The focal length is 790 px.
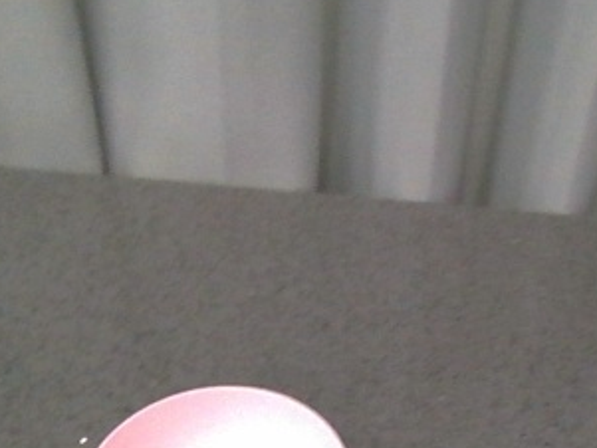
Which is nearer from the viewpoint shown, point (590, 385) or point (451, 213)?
point (590, 385)

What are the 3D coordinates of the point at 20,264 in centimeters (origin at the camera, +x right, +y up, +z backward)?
(-18.6, -2.9, -56.4)

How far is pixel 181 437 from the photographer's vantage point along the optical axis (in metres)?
0.415

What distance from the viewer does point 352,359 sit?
19.19 inches

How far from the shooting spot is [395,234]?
599 millimetres

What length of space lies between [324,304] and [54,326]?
170mm

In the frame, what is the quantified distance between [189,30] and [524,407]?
1.163 ft

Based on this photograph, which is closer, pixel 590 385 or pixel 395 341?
pixel 590 385

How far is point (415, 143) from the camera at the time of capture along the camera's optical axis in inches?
24.96

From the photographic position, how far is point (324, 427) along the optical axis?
1.264ft

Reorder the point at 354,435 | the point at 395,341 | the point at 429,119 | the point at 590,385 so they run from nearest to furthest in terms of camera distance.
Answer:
1. the point at 354,435
2. the point at 590,385
3. the point at 395,341
4. the point at 429,119

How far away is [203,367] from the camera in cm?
48.2

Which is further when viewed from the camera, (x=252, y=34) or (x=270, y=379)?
(x=252, y=34)

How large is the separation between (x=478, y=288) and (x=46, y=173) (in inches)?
13.90

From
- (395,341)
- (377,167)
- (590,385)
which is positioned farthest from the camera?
(377,167)

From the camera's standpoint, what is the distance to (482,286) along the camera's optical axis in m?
0.550

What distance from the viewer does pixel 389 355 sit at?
48.9 centimetres

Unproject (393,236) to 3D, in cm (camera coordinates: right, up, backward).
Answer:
(7.3, -1.0, -59.7)

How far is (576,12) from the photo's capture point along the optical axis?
578 mm

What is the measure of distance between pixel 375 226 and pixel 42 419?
0.912 feet

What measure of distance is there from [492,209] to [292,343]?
0.227 m

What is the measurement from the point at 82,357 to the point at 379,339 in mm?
182

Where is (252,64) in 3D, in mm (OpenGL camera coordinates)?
(-31, 115, -605)
